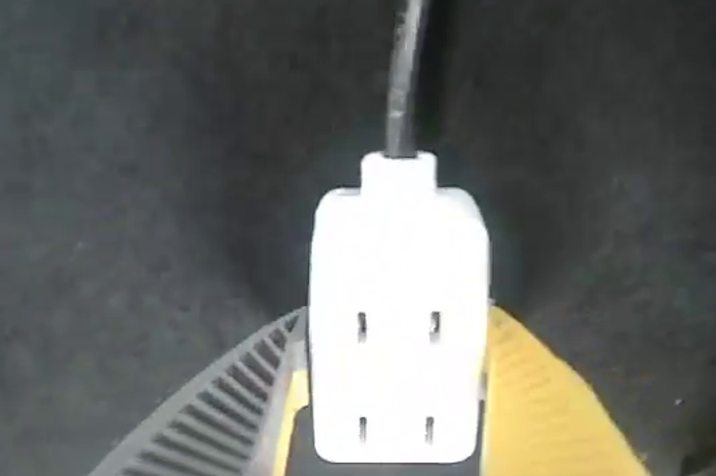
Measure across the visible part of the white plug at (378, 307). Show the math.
True size ≈ 3.2 cm
Endpoints: (309, 307), (487, 307)
Size in pixels = 487 − 309 = 178 px
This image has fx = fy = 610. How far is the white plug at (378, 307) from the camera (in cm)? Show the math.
Depth = focal length × true size ÷ size in pixels = 610 × 3.2 ÷ 178 = 11.0 cm
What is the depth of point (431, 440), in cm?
11.9
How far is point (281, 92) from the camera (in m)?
0.107
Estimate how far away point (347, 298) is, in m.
0.106
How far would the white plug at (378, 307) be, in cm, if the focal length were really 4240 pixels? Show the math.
Depth = focal length × true size ÷ size in pixels = 4240 × 3.2 ÷ 178 = 76.2 cm
